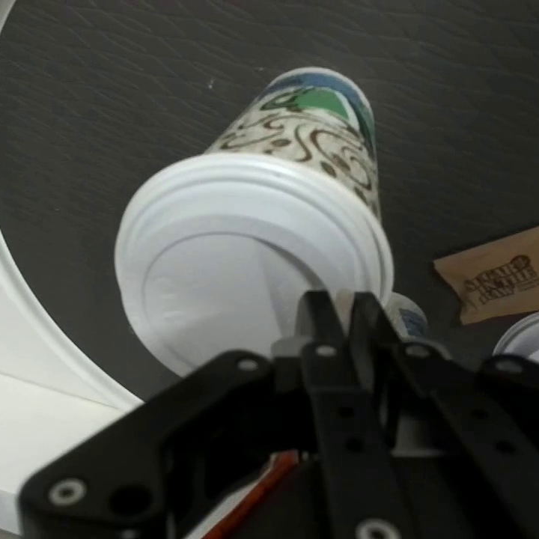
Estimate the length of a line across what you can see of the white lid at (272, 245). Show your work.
Actual size ≈ 8.5 cm
Edges: (118, 281), (377, 221)
Apparent size = √((377 − 118)² + (281 − 221)²) = 266 px
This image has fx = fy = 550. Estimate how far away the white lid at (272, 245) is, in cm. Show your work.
Depth = focal length × actual size ÷ apparent size = 550 × 8.5 ÷ 266 = 17.6 cm
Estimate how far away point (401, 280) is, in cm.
31.0
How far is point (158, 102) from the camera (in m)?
0.289
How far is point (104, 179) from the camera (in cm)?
33.0
